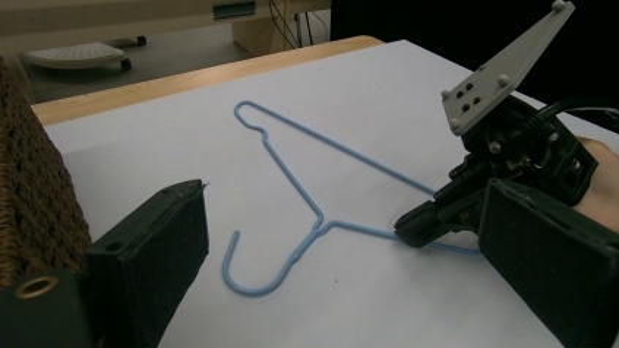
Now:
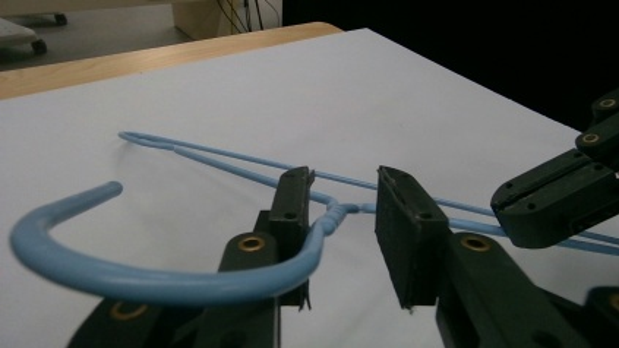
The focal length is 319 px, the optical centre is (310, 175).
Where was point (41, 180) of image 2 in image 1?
[177, 150]
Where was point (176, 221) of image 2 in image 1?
[261, 177]
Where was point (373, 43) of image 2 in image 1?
[409, 52]
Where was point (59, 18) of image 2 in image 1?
[140, 39]
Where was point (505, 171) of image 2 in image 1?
hidden
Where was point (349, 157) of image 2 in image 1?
[382, 140]
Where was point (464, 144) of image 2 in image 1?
hidden
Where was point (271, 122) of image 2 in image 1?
[323, 115]
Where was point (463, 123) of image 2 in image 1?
hidden
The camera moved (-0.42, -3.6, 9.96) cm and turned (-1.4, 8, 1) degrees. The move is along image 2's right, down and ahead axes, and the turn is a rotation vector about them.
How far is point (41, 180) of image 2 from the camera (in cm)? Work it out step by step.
Same point in image 1: (177, 150)
Lens distortion: small
Corrected for the turn = (177, 150) rotated by (1.4, -8, -1) degrees = (120, 143)
Parallax in x = 120 - 41 = 79 px
Pixels from centre = 120 - 310 = -190 px
Depth = (focal length · move right - pixels from centre · move ahead) / parallax = (319 · (-0.42) - (-190) · 9.96) / 79 = (-133.98 - (-1892.4)) / 79 = 1758.42 / 79 = 22.3 cm
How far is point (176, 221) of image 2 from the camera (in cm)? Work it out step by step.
Same point in image 1: (261, 177)
Lens distortion: small
Corrected for the turn = (261, 177) rotated by (1.4, -8, -1) degrees = (214, 170)
Parallax in y = 170 - 221 = -51 px
Pixels from centre = 170 - 175 = -5 px
Depth = (focal length · move down - pixels from centre · move ahead) / parallax = (319 · (-3.6) - (-5) · 9.96) / (-51) = (-1148.4 - (-49.8)) / (-51) = -1098.6 / (-51) = 21.5 cm
